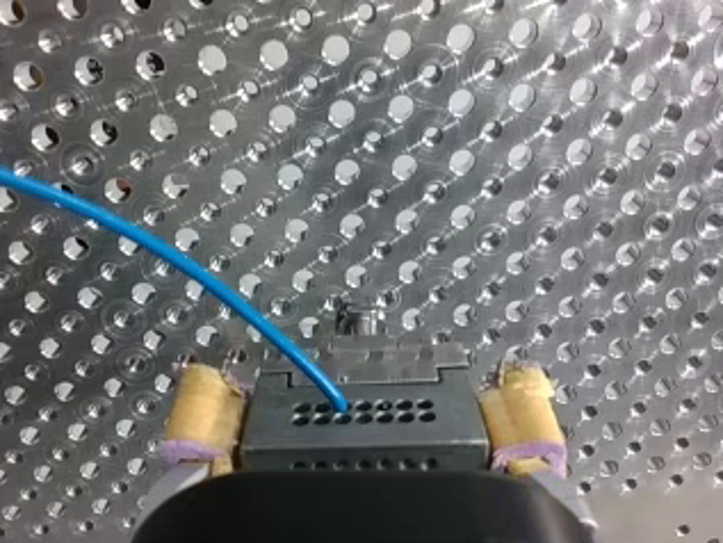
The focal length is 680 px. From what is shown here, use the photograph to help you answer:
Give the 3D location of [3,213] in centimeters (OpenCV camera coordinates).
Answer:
(-12.5, -2.0, 24.1)

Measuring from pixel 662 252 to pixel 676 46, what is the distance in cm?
7.2

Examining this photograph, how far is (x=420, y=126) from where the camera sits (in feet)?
0.76

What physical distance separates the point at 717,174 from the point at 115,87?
0.21 metres

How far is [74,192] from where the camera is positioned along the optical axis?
0.24 m

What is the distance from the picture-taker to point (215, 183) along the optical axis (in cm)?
23.8

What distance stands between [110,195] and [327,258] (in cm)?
7.9

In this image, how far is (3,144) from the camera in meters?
0.23

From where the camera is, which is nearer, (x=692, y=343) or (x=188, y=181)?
(x=188, y=181)

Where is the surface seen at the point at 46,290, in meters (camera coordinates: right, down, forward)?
(-0.116, 0.007, 0.254)

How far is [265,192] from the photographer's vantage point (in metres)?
0.24

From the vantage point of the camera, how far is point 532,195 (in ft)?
0.80

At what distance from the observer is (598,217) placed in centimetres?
24.7

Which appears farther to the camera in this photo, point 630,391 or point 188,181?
point 630,391

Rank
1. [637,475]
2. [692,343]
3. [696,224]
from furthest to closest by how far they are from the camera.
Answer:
[637,475] → [692,343] → [696,224]

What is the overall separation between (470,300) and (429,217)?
37mm

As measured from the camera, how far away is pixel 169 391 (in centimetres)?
27.2

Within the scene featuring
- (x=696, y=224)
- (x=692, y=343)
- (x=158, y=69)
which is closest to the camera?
(x=158, y=69)

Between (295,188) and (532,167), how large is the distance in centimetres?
8.2

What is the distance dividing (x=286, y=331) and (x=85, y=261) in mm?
77

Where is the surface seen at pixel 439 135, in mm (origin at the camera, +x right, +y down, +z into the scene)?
(26, -46, 234)

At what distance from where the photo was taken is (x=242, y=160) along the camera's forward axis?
0.771ft

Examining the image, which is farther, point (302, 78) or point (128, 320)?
point (128, 320)
